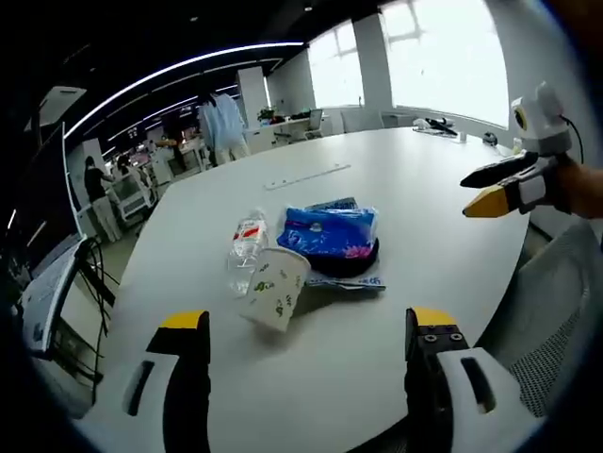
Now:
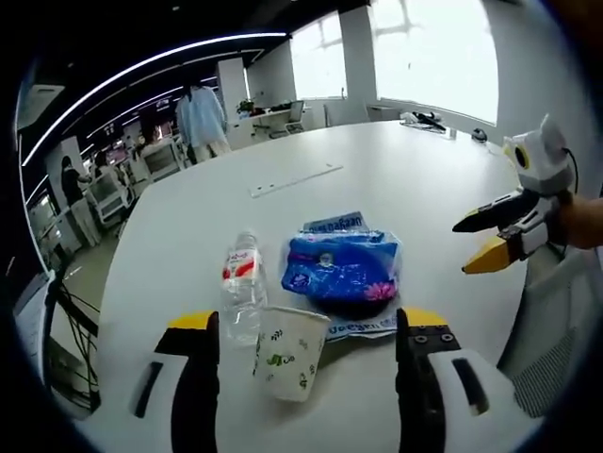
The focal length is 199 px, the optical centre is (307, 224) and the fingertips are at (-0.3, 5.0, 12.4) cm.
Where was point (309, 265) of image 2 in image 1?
[302, 230]
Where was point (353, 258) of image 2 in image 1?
[338, 226]
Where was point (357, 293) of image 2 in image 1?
[338, 252]
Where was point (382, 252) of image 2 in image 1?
[362, 222]
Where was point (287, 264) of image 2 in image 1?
[284, 229]
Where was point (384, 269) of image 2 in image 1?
[364, 235]
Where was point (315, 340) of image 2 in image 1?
[293, 273]
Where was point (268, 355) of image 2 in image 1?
[256, 283]
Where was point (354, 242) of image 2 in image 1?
[340, 213]
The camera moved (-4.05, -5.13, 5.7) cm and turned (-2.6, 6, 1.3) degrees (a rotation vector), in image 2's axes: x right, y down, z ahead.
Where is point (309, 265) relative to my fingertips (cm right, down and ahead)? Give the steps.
Match in image 1: (302, 230)
Lens distortion: small
With the camera's turn undone = (302, 230) rotated by (2.6, -6, -1.3) degrees = (281, 221)
Shift in y = 221 - 265 = -44 px
Pixels from centre = 221 - 224 = -3 px
Depth = (focal length * move down - pixels from centre * move ahead) / shift = (199 * (-5.13) - (-3) * 5.7) / (-44) = (-1020.87 - (-17.1)) / (-44) = -1003.77 / (-44) = 22.8 cm
Right of the camera = (x - centre x) * depth / focal length = (309 - 307) * 22.8 / 199 = 0.2 cm
Down from the camera = (y - centre y) * depth / focal length = (265 - 224) * 22.8 / 199 = 4.7 cm
Offset = (right, down, depth) - fingertips = (0.2, 4.7, 22.8) - (-0.3, 5.0, 12.4) = (0.5, -0.3, 10.4) cm
Would the fingertips close on that exact spot? no
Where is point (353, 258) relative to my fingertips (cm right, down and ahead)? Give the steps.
Match in image 1: (338, 226)
Lens distortion: small
With the camera's turn undone = (338, 226) rotated by (2.6, -6, -1.3) degrees = (317, 217)
Shift in y = 217 - 258 = -41 px
Pixels from centre = 217 - 224 = -7 px
Depth = (focal length * move down - pixels from centre * move ahead) / shift = (199 * (-5.13) - (-7) * 5.7) / (-41) = (-1020.87 - (-39.9)) / (-41) = -980.97 / (-41) = 23.9 cm
Right of the camera: about 5.7 cm
Down from the camera: about 4.1 cm
Offset = (right, down, depth) - fingertips = (5.7, 4.1, 23.9) - (-0.3, 5.0, 12.4) = (6.0, -0.9, 11.5) cm
Would the fingertips close on that exact spot? no
